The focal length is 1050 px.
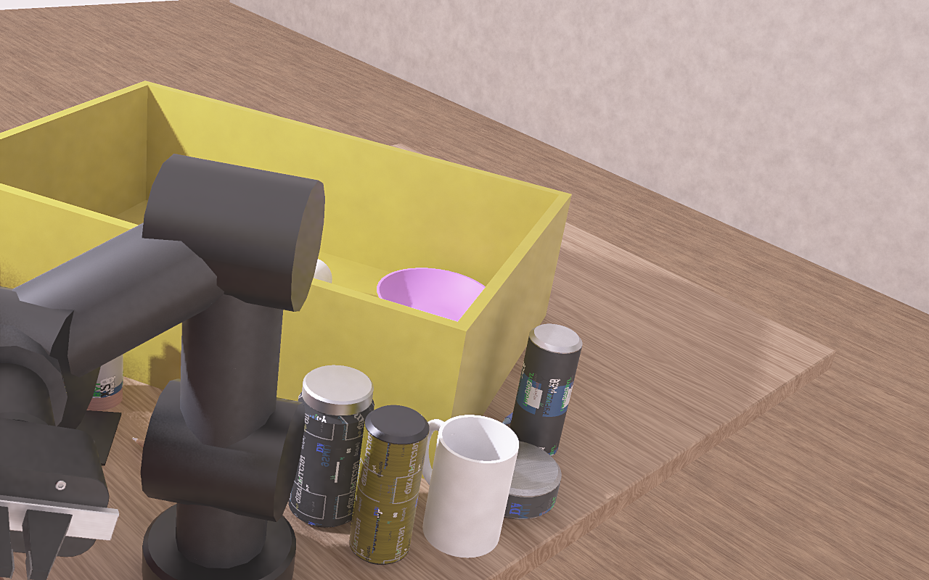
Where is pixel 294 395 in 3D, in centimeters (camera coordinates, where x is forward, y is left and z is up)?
(102.8, 16.6, -10.3)

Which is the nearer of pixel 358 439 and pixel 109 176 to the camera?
pixel 358 439

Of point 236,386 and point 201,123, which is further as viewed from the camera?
point 201,123

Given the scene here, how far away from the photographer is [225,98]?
4595 millimetres

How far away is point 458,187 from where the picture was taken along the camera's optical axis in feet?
4.31

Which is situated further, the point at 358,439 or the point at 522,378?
the point at 522,378

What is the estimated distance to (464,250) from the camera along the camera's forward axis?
1.34 metres

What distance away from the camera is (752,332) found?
1.41 m

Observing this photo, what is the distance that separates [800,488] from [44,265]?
2.06 m

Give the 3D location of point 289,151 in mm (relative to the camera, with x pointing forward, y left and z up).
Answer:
(1372, 227, 181)

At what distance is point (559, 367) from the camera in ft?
3.34

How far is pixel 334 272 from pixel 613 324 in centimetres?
36.9

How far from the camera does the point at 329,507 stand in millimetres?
914

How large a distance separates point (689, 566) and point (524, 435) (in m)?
1.37

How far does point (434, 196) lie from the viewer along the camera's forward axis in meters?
1.33

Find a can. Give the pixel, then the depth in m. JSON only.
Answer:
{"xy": [388, 483], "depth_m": 0.856}

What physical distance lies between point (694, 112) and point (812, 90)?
498 mm

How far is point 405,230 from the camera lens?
1.36 meters

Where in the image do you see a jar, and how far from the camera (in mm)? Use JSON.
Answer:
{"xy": [331, 444], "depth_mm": 884}
